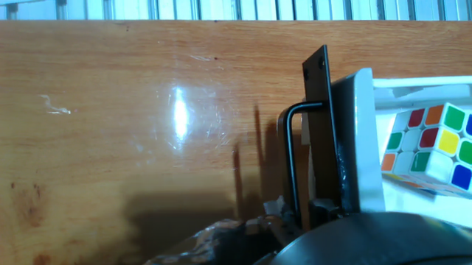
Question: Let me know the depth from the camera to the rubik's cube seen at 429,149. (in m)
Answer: 0.234 metres

